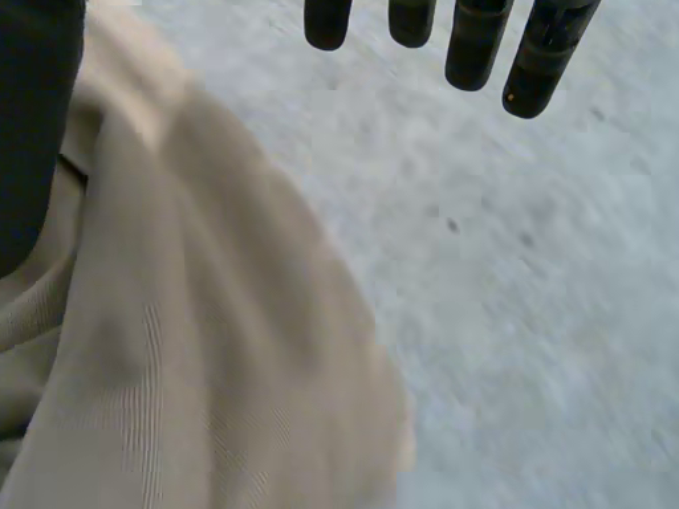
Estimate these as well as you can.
camera to the point at column 456, row 265 distance pls
I need it in cm. Format: JSON
Answer:
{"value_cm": 53.6}
What's the as-the-crow-flies distance from the point at column 625, row 312 to the point at column 456, row 265, in cm? Format: JSON
Answer:
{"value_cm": 16.6}
So how far away from us is the point at column 625, row 312 in this picture, in cm? Format: JSON
Answer:
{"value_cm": 52.5}
the depth at the point at column 577, row 330, in cm? Format: JSON
Answer:
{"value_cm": 52.8}
